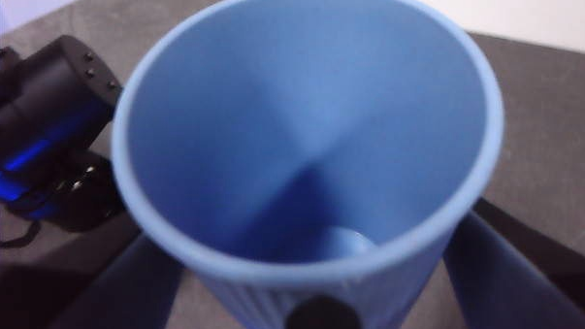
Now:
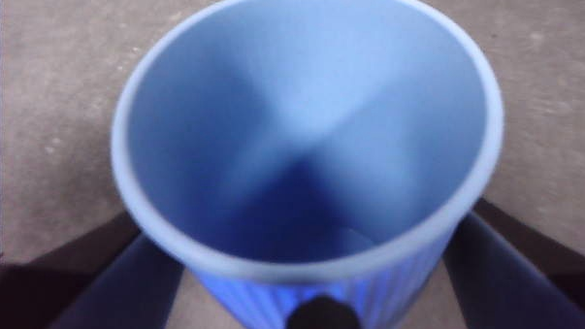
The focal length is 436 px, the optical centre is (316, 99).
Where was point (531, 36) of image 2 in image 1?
hidden
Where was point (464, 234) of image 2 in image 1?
on the gripper
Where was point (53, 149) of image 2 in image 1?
hidden
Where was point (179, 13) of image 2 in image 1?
hidden
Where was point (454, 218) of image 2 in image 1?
on the gripper
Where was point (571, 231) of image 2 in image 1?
hidden
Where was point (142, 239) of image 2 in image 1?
on the gripper
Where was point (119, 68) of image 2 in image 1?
hidden
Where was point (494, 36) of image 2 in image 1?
hidden
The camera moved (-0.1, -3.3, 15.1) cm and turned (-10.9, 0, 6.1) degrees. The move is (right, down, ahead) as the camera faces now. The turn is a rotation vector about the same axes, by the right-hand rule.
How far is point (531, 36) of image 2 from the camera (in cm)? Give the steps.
Same point in image 1: hidden, so can't triangulate
Estimated depth: about 43.1 cm
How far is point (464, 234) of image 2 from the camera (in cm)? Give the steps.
Same point in image 1: it moves with the camera, so can't triangulate
Estimated depth: about 10.9 cm
